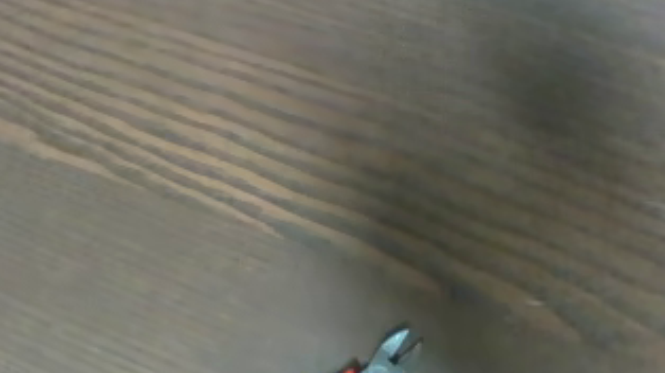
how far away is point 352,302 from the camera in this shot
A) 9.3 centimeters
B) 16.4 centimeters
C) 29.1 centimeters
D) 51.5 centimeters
C

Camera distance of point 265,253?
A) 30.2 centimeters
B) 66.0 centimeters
A

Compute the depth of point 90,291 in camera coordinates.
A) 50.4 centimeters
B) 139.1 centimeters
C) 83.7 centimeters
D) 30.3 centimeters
D

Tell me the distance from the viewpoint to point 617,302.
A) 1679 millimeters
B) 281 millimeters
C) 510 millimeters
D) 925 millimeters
B

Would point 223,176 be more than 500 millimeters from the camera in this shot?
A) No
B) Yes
A

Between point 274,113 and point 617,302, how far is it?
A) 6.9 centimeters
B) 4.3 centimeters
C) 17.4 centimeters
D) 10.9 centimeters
C

